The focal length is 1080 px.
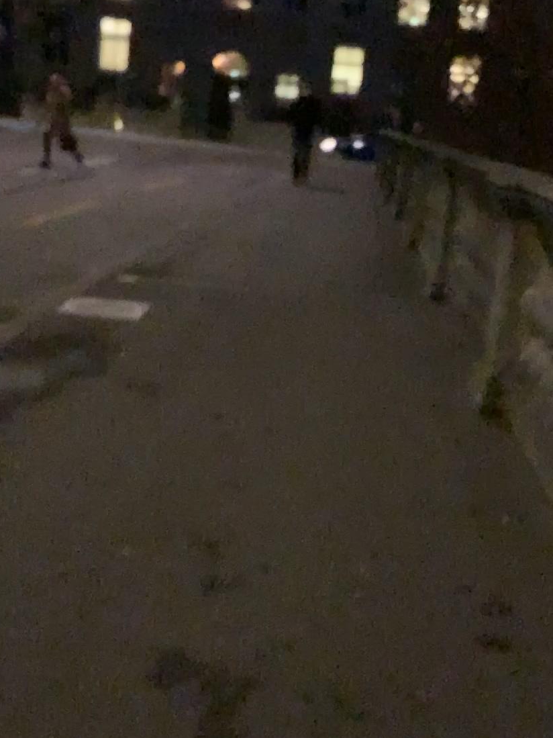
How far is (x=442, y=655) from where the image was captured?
2.69 metres

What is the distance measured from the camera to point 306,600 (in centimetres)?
294

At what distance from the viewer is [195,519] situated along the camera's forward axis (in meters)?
3.46

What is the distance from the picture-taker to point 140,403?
468 centimetres

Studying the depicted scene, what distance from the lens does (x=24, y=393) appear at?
4.76 m

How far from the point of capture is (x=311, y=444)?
4.27 m

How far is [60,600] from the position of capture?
2846 millimetres

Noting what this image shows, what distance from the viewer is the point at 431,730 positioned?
2357 millimetres

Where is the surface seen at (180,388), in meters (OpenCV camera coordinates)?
(-0.44, 0.09, 4.93)

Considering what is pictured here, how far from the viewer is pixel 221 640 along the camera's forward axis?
268 cm
